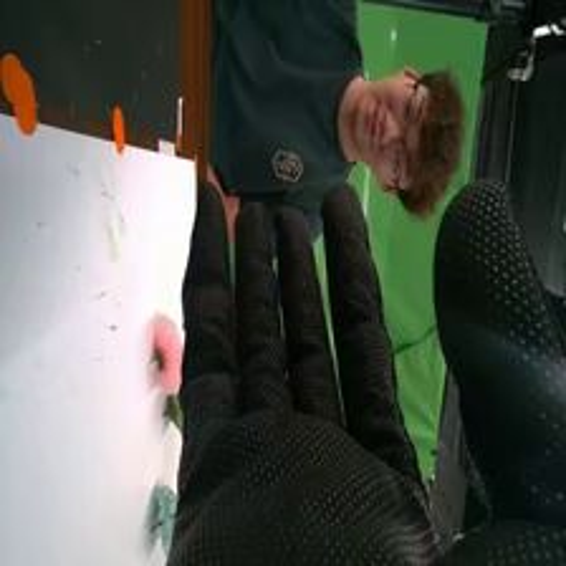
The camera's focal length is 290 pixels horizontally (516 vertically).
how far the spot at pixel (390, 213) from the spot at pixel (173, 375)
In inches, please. 47.4 in
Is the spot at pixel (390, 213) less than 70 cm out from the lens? no
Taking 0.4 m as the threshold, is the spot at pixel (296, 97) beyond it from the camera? yes
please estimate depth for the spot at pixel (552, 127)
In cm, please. 162.6 cm
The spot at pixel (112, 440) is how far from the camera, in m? 0.234 m
